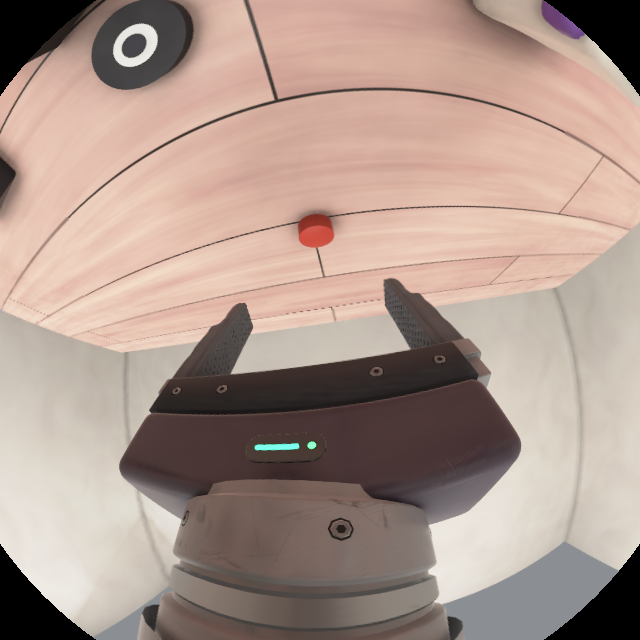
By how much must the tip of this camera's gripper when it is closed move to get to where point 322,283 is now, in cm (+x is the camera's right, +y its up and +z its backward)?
(0.8, 4.5, -18.3)

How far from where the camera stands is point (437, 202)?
207 mm

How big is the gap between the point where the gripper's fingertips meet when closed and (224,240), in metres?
0.136

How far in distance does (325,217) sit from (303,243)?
35 millimetres

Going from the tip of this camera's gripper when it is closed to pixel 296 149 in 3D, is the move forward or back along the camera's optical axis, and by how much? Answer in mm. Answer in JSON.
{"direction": "back", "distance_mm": 41}

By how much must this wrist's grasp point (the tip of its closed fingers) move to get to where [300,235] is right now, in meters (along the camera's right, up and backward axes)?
(-0.015, 0.070, -0.035)

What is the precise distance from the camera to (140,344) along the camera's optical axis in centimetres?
57.0

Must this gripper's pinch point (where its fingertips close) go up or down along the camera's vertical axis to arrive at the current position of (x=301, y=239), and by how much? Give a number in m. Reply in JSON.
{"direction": "up", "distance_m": 0.068}

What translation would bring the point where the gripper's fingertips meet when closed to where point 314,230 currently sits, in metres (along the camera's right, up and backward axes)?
(-0.002, 0.072, -0.027)

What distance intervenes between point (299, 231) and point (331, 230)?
31mm

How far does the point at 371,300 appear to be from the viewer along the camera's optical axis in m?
0.462

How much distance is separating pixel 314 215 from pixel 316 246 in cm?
3.4

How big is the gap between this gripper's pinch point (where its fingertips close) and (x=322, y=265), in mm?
145

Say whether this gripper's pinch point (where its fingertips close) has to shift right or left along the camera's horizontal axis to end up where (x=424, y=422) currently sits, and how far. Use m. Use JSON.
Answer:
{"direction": "right", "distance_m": 0.028}

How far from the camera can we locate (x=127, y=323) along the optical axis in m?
0.407

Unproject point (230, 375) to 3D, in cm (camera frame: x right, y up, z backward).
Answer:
(-3.2, -2.0, -7.9)

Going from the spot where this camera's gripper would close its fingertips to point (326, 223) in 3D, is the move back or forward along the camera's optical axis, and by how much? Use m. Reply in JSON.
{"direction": "forward", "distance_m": 0.029}

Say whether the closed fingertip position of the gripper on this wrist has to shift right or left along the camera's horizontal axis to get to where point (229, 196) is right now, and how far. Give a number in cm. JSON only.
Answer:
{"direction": "left", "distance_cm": 7.6}

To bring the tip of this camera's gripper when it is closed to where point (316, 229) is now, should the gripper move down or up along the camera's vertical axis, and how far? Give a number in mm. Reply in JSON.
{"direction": "up", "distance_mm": 73}

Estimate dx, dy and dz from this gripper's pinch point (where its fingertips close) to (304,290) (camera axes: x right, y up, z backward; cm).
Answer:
(-2.2, 3.6, -20.0)
